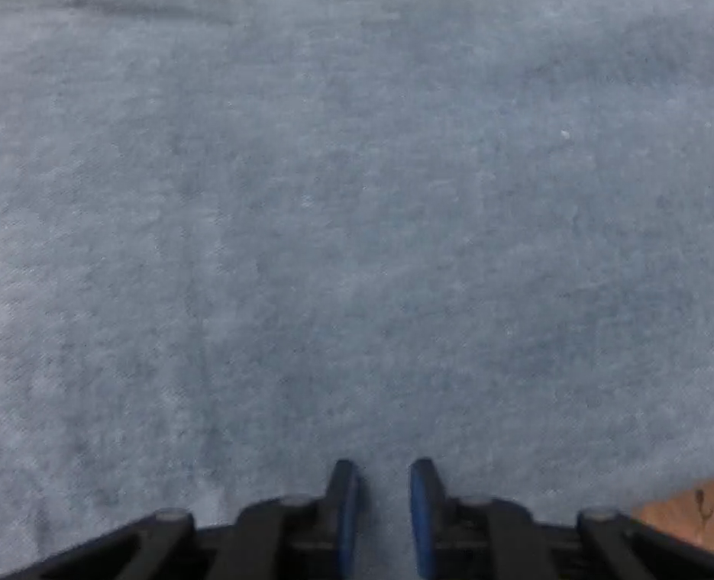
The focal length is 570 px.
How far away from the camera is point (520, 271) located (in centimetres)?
16.5

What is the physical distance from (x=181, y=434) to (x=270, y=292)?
0.05m

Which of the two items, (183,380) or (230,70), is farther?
(230,70)

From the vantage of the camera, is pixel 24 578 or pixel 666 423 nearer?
pixel 24 578

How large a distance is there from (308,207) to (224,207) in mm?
26

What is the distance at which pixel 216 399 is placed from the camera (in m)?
0.16

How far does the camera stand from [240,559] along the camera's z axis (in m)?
0.08

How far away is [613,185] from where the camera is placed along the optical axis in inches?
6.59

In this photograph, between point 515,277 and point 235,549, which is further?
point 515,277

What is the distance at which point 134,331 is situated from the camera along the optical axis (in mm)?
155

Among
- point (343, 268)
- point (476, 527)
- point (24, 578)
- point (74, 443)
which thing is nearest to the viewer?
point (24, 578)

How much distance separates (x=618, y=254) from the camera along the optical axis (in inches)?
6.36

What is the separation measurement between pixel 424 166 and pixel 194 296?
0.08 meters

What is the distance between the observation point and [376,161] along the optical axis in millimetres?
182

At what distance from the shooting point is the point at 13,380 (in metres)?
0.14

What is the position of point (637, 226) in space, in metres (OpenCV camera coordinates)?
(0.087, -0.021, 0.163)

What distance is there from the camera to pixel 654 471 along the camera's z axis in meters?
0.14

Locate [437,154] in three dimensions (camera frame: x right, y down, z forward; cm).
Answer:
(2.6, -4.4, 18.2)

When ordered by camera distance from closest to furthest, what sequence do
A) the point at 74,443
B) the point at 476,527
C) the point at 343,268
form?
the point at 476,527 → the point at 74,443 → the point at 343,268

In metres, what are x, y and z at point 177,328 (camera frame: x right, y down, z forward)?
(-0.052, 0.010, 0.159)

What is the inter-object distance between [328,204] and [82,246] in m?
0.08

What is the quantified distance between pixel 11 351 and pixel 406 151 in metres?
0.14

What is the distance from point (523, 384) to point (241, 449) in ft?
0.27
